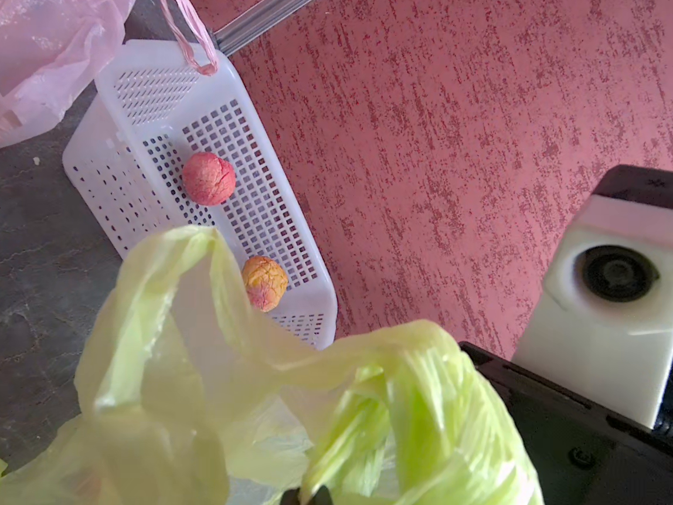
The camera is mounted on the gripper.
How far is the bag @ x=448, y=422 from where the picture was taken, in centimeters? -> 9.5
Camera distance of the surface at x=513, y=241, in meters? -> 0.727
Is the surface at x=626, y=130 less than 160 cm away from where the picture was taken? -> Yep
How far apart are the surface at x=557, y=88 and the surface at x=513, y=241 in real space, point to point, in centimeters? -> 23.7
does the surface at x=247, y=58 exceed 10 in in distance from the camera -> Yep
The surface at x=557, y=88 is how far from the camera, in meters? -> 0.692
